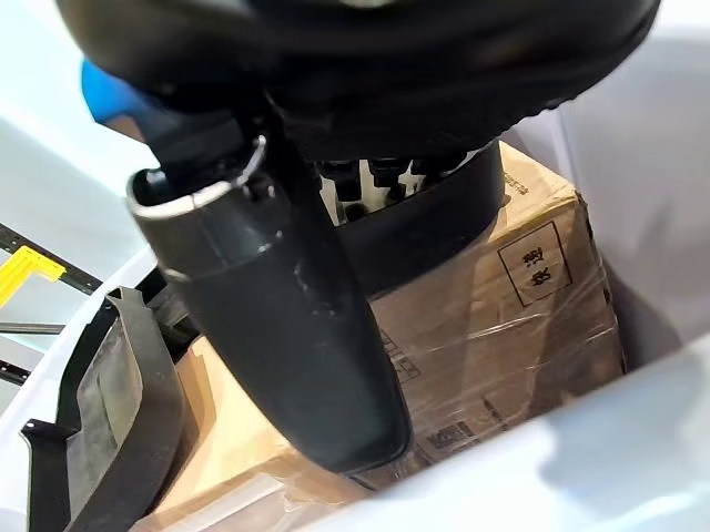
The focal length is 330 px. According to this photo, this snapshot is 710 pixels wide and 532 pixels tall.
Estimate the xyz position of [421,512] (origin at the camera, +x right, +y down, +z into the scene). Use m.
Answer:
(0.012, 0.042, 0.059)

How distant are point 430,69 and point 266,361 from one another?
59 millimetres

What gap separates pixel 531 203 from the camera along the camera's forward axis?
12.9cm

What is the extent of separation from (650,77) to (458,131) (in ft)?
0.285

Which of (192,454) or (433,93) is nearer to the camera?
(433,93)

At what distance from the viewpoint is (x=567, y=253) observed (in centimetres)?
13.4

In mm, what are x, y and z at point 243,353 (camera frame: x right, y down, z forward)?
(-21, 15, 64)

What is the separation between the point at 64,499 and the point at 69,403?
10.9cm

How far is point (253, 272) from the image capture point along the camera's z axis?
0.184 feet

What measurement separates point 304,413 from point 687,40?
5.61 inches

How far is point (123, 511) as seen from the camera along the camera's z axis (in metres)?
0.185

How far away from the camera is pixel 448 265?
13.0 cm

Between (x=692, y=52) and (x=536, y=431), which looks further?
(x=692, y=52)

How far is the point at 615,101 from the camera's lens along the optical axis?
120 mm

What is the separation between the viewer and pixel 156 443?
0.660 feet

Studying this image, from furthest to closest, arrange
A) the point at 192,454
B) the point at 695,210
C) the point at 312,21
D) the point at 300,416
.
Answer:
1. the point at 192,454
2. the point at 695,210
3. the point at 300,416
4. the point at 312,21

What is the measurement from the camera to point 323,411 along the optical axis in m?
0.070
